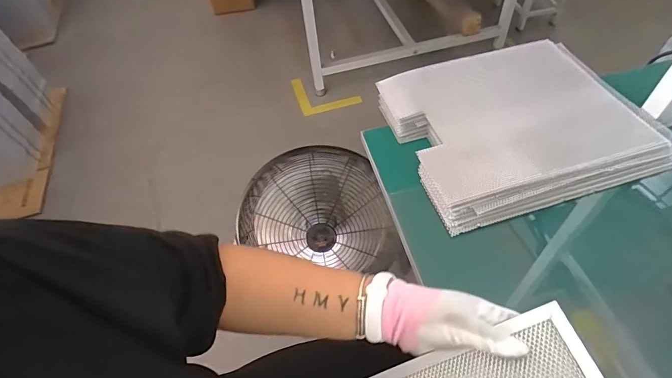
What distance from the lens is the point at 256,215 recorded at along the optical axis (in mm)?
1002

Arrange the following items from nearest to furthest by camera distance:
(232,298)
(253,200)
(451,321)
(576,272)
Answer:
(451,321) → (232,298) → (576,272) → (253,200)

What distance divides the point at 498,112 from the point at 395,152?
0.17 metres

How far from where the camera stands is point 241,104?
75.85 inches

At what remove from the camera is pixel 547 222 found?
86.6cm

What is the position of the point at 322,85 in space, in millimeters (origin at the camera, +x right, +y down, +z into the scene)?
(-59, -468, 1734)

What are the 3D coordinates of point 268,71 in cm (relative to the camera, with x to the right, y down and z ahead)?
(-30.8, -54.2, 178.8)

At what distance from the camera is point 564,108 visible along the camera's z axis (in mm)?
561

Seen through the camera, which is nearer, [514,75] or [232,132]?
[514,75]

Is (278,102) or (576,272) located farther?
(278,102)

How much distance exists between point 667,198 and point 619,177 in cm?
57.9

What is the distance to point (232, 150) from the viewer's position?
2056 millimetres

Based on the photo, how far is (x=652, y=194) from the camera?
0.92 meters

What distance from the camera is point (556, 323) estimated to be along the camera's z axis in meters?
0.32

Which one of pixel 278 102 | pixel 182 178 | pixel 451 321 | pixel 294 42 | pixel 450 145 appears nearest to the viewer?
pixel 451 321

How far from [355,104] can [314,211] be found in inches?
34.10

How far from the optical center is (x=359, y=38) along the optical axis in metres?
1.79

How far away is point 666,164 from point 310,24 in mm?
1321

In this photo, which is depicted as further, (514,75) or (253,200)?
(253,200)

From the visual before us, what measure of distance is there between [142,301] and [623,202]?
1070 mm

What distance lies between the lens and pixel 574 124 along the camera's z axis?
0.56 metres

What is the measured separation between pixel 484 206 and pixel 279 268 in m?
0.27

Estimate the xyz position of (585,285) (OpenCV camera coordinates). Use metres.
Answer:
(0.554, 0.213, 0.830)
